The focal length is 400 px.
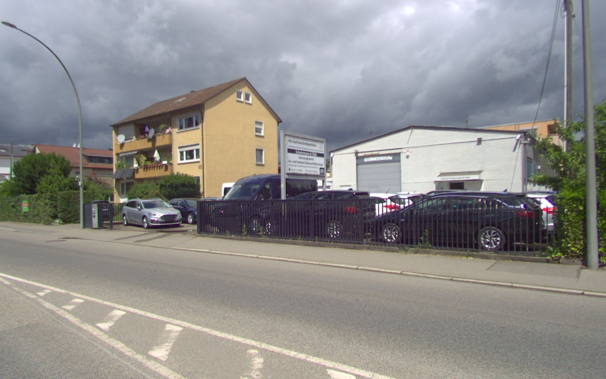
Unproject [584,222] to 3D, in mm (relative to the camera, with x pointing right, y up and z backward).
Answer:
(5677, -653, -8408)

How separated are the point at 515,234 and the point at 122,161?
4040 cm

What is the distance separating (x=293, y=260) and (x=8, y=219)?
92.9ft

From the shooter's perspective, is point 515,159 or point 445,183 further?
point 445,183

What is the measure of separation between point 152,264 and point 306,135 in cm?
751

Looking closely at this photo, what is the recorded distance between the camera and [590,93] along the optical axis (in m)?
8.24

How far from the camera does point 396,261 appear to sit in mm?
9458

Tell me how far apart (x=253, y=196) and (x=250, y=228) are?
2.61m

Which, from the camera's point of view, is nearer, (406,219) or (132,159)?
(406,219)

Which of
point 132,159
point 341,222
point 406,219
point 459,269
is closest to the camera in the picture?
point 459,269

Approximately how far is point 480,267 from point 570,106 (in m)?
4.50

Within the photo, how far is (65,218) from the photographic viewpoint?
24233mm

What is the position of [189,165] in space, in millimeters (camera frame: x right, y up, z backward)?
(-9859, 2061, -34358)

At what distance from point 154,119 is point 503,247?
34.6 metres

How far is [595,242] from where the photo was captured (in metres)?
8.13

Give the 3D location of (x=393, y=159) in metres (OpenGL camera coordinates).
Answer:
(7.29, 2.33, -32.87)

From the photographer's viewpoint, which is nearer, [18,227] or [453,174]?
[18,227]

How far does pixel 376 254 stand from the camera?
1039cm

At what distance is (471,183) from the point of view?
96.0 ft

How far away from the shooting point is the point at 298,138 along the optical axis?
14.4m

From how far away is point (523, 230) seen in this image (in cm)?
983

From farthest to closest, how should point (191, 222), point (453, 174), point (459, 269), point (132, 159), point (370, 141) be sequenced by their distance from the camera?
point (132, 159) > point (370, 141) > point (453, 174) > point (191, 222) > point (459, 269)

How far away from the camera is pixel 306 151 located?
1483cm
